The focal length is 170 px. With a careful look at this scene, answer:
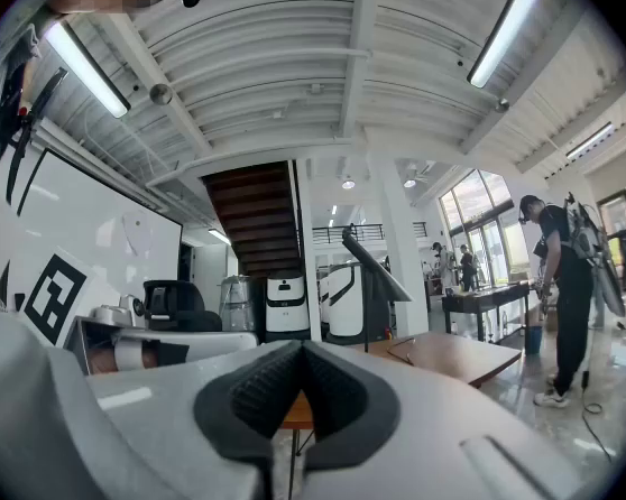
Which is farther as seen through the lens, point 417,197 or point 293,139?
point 417,197

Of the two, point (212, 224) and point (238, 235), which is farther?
point (212, 224)

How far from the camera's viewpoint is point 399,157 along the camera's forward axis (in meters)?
1.98

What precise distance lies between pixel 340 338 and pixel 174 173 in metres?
2.90

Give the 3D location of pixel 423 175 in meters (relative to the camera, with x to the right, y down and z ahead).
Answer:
(4.662, -3.159, 6.187)

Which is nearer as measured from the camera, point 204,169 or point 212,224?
point 204,169

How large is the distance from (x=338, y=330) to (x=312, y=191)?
6481 millimetres

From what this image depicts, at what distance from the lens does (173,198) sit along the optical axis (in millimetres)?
2194

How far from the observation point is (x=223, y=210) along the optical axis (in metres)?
2.52

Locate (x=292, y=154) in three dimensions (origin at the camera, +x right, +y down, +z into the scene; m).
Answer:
(-0.236, -1.144, 1.858)

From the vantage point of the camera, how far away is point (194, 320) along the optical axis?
598mm

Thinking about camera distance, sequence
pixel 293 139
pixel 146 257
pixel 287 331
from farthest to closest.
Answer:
1. pixel 287 331
2. pixel 293 139
3. pixel 146 257

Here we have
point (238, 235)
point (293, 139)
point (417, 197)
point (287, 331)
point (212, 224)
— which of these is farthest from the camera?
point (417, 197)

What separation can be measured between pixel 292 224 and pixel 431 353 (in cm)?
254.4

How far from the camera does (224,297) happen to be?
2319mm

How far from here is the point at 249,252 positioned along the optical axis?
313.6 cm

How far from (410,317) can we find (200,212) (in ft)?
11.83

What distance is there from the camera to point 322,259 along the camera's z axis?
712.8cm

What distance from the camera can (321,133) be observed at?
177.5 centimetres

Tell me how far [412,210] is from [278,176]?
821.3 cm

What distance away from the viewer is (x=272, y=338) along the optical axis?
2.04 metres

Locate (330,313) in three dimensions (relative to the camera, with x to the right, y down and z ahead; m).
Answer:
(0.208, 0.739, 1.891)

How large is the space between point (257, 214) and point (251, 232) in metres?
0.38
